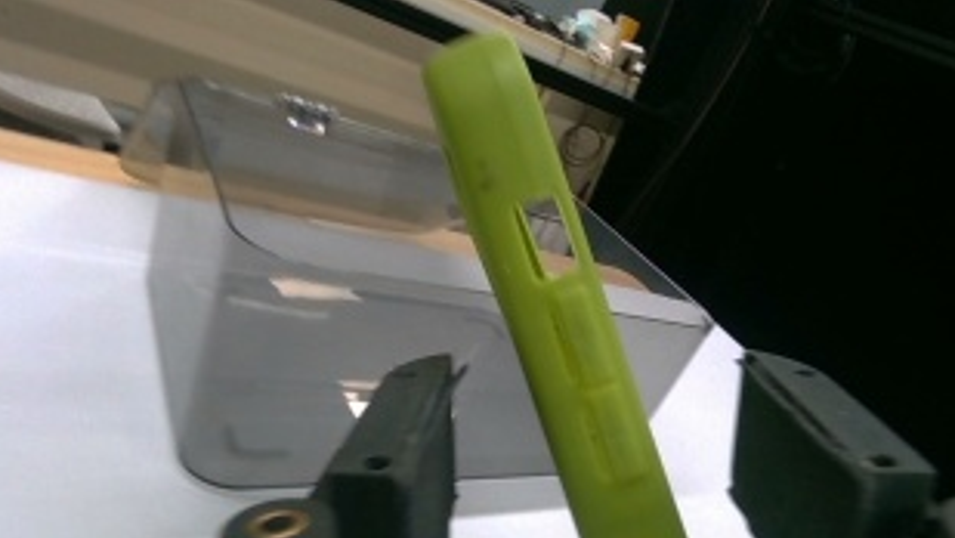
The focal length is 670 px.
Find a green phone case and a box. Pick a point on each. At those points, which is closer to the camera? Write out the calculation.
Green phone case: at (508, 174), depth ≈ 9.4 cm
Box: at (316, 282), depth ≈ 20.7 cm
Depths: 9.4 < 20.7
Closer to the camera: green phone case
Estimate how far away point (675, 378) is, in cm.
33.7
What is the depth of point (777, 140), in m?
1.510
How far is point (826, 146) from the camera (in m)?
1.410
